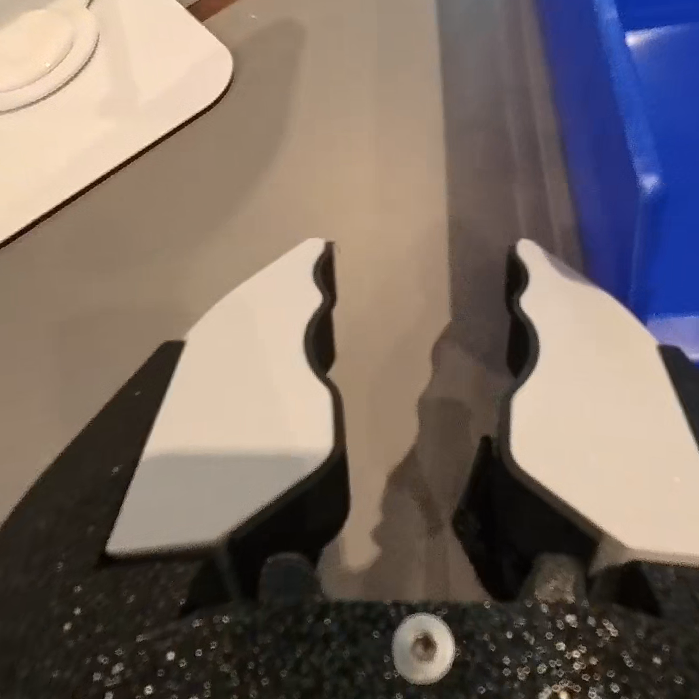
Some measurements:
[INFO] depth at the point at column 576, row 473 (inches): 3
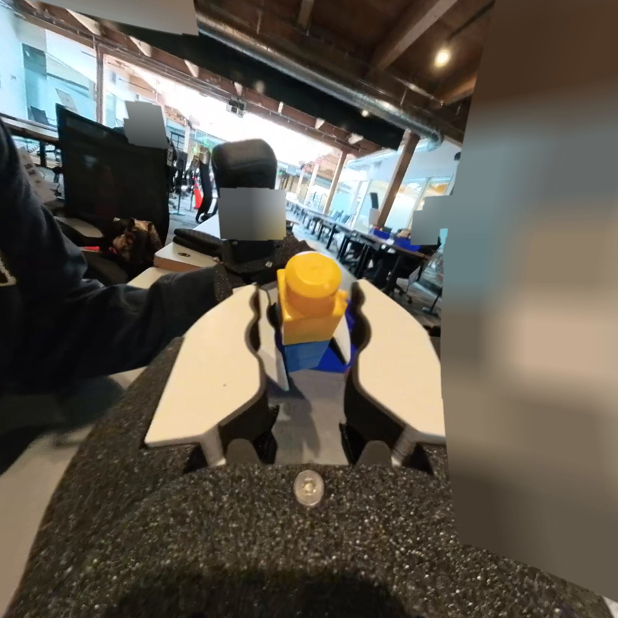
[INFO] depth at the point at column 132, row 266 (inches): 44
